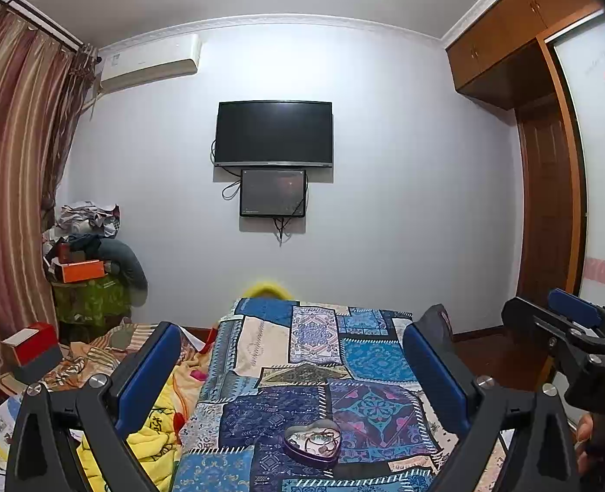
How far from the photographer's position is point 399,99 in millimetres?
1618

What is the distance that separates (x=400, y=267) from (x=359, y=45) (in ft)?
5.477

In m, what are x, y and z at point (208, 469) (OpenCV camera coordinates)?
(-0.161, 0.395, 0.324)

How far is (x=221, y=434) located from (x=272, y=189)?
136.0cm

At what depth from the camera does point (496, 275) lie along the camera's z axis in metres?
1.806

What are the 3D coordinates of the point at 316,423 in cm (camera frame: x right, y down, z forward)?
(2.8, 31.4, 39.7)

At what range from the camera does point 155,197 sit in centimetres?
158.5

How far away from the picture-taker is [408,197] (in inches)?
66.49

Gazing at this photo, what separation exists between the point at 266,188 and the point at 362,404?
1322 millimetres

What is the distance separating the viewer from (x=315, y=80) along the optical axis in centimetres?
157.3

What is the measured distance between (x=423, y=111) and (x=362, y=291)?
4.546ft

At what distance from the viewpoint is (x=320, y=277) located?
5.627 feet

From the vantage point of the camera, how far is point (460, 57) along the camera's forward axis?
143.3cm

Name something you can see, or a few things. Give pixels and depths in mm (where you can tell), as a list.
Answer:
- heart-shaped tin (312, 441): 359 mm
- patchwork bed (248, 481)

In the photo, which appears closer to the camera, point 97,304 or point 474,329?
point 97,304

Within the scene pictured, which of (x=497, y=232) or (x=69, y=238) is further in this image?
(x=497, y=232)

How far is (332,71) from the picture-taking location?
157.2 cm

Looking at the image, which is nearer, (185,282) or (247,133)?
(247,133)
